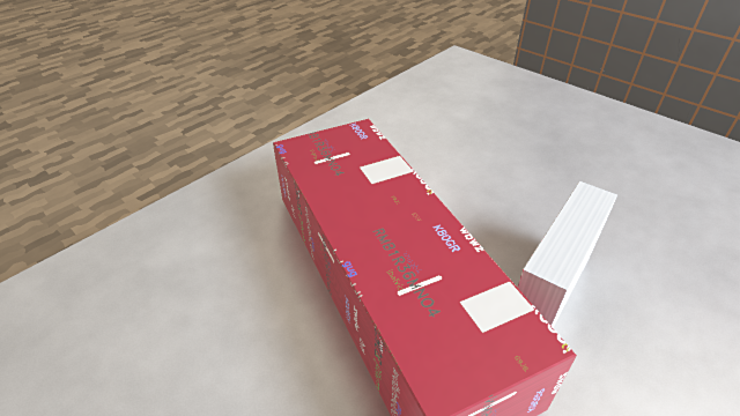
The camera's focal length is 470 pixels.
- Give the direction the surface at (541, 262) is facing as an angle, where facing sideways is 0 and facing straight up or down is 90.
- 90 degrees
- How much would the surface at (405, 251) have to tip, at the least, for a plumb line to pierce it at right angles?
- 0 degrees
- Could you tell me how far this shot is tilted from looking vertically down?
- 48 degrees
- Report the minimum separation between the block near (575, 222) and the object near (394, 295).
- 0.8 centimetres
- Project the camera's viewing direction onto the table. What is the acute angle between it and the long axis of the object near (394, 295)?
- 25 degrees
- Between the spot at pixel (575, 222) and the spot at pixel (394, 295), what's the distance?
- 12.4 centimetres
